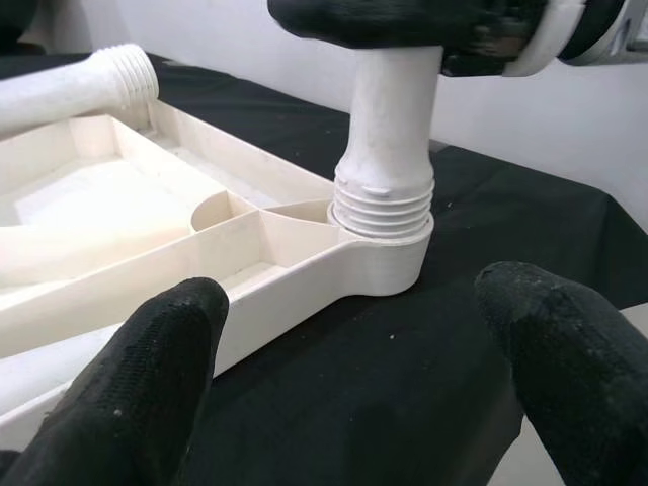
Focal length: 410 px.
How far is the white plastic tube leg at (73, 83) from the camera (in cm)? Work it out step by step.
Real size ~ 4.1 cm
Edge pixels: (69, 65), (80, 113)
Apparent size = sqrt((80 - 69)**2 + (113 - 65)**2) = 49 px
Distance = focal length * real size / apparent size = 410 * 4.1 / 49 = 34.3 cm
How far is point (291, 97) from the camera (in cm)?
58.3
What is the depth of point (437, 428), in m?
0.18
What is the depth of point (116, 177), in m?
0.35
